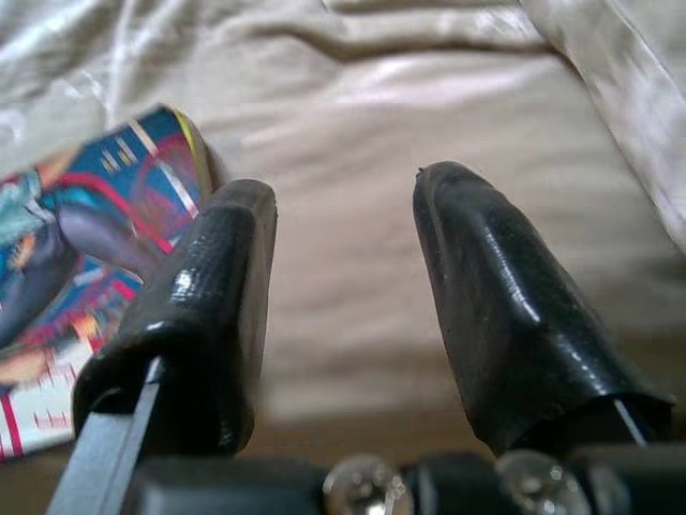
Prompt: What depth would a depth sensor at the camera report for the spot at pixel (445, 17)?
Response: ~22.3 cm

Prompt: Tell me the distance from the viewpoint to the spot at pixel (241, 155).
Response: ~22.3 cm

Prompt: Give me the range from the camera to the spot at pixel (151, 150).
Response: ~21.9 cm

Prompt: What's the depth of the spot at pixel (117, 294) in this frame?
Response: ~19.5 cm

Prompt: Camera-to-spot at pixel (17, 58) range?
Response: ~28.8 cm

